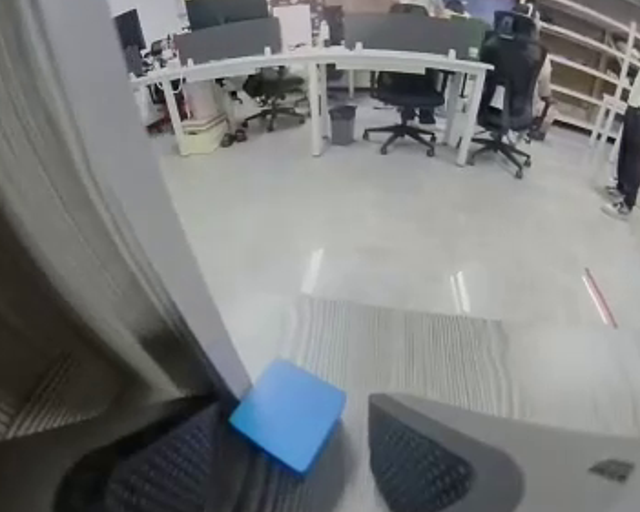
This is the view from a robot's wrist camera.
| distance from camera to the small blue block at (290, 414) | 87 millimeters |
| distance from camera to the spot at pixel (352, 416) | 109 millimeters |
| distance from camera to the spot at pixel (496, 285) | 922 millimeters |
